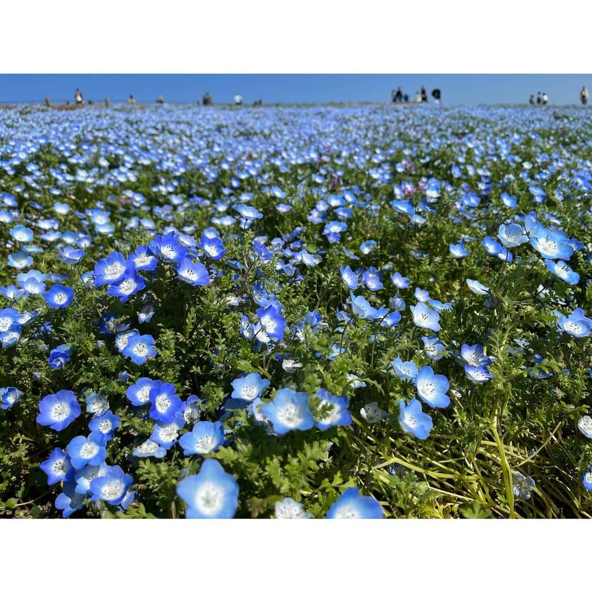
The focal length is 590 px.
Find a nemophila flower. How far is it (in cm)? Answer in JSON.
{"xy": [209, 492], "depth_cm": 28.7}
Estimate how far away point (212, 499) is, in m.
0.29
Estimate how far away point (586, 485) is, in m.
0.31
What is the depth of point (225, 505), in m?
0.29
